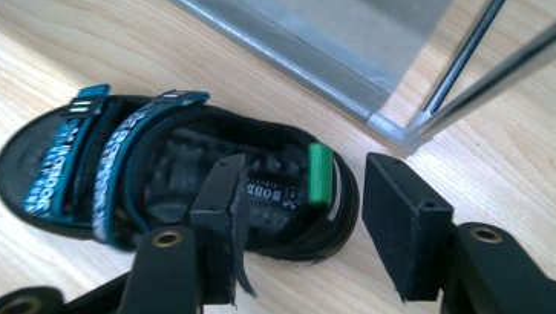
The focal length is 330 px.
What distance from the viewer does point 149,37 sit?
23.0cm

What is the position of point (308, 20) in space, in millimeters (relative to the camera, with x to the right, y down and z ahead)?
(22, -96, 234)

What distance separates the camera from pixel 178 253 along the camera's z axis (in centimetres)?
6.3

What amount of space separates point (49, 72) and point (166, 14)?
87 millimetres

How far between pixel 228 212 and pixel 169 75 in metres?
0.177

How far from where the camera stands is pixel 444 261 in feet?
0.237

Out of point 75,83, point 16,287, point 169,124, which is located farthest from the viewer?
point 75,83

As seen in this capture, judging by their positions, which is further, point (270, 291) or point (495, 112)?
point (495, 112)

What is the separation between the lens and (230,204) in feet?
0.245

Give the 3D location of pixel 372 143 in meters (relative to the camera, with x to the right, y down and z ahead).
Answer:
(0.061, -0.009, 0.215)

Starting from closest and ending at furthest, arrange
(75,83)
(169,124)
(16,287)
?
(169,124) → (16,287) → (75,83)

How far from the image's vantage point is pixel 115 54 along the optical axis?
227 millimetres

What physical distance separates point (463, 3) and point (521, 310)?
0.255m

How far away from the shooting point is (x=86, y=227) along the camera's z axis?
0.170m

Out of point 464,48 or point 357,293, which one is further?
point 464,48

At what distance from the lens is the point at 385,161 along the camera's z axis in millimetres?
96

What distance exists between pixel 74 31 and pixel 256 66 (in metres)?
0.130

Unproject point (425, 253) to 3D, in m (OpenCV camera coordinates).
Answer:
(0.032, 0.021, 0.073)

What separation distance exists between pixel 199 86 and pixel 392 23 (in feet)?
0.467

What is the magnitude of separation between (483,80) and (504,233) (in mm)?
86

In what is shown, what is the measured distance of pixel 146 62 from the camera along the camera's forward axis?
0.740ft

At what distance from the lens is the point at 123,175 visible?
0.393 feet

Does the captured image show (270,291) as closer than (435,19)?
Yes
